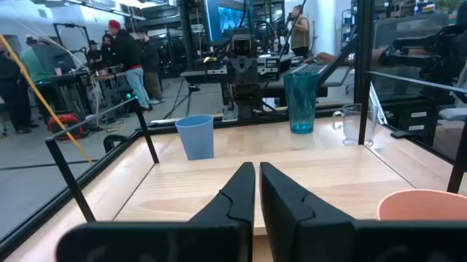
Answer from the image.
- Give me the fingertip distance to the orange cup at column 412, row 204.
a: 4 cm
b: 8 cm
c: 15 cm
- c: 15 cm
- How far should I advance the hand so its fingertips are level with the blue cup at column 195, row 126?
a: 66 cm
b: 35 cm
- b: 35 cm
- Left or right of the gripper: the blue cup at column 195, row 126?
a: right
b: left
- b: left
